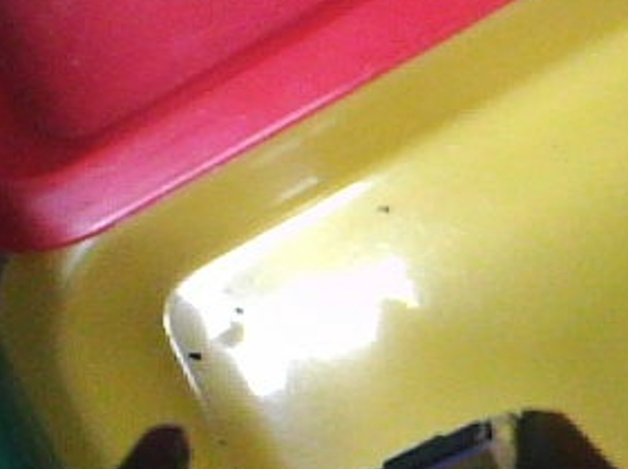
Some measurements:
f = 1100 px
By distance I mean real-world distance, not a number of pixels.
1. distance from pixel (553, 269) to pixel (101, 240)? Round it. Answer in a sentence.
I get 4 inches.
2. distance from pixel (530, 427) to pixel (23, 61)? Round it. Answer in a sentence.
I get 6 inches.
3. distance from pixel (10, 90) to pixel (459, 284)? Round it. Answer in a sentence.
I get 4 inches.
4. What's the distance from my viewpoint to pixel (553, 269)? Round it. Tell me briefly.
Estimated at 9 inches.
5. What's the z-distance of pixel (530, 427) from the camera? Round it. Tell me briefly.
Looks like 5 inches.
6. Please report the distance between the lens and pixel (101, 240). Round it. Tell me briefly.
Maybe 8 inches.
7. At what distance from the camera does pixel (23, 61) appear? Round it. Tell me briefly.
9 inches, roughly.
